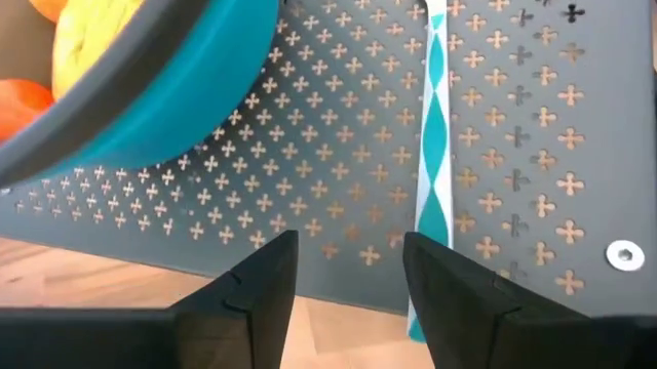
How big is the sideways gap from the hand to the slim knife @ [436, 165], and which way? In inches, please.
1.2 inches right

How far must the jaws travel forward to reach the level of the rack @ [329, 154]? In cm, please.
4.1 centimeters

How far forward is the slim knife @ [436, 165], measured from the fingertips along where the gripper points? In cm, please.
2.4 centimeters

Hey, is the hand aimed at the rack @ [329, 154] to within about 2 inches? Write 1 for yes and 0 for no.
1

